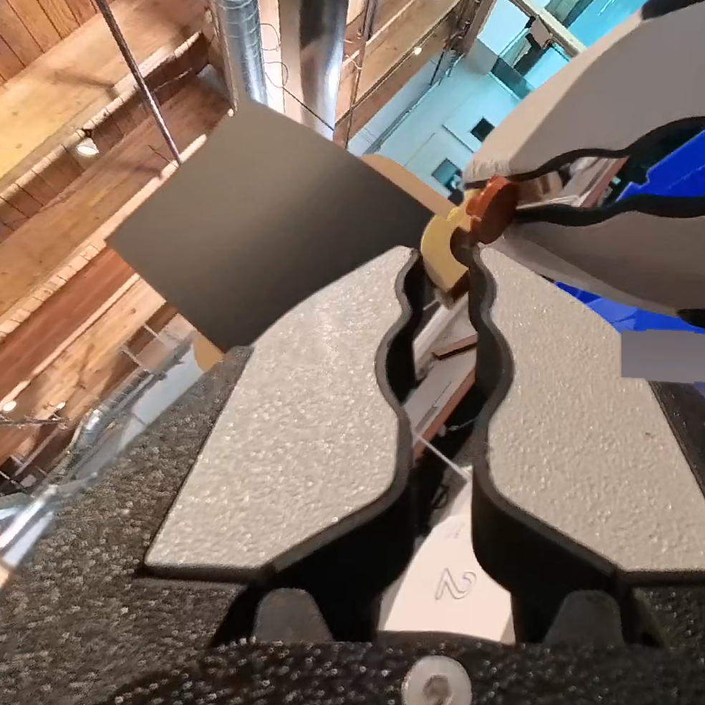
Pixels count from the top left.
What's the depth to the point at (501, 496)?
70mm
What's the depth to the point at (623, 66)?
105mm
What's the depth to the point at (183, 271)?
752mm
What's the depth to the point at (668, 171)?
495mm
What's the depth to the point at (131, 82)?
3563mm
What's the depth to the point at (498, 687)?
51mm
